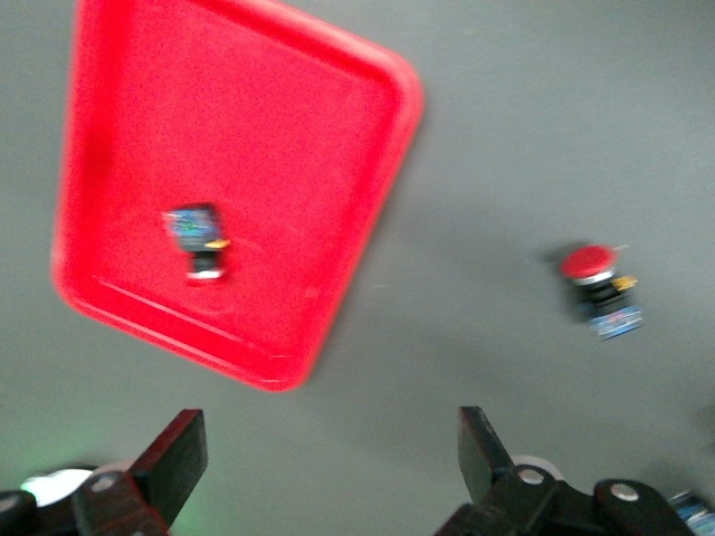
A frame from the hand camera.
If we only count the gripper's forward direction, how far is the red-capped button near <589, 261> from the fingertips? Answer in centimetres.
19.7 cm
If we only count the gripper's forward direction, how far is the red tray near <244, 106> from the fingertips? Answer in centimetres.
21.3 cm
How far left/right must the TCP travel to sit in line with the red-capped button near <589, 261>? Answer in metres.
0.198 m to the right
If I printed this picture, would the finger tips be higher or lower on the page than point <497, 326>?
lower
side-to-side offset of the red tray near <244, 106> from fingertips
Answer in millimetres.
88 mm to the left
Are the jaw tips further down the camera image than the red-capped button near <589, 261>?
yes
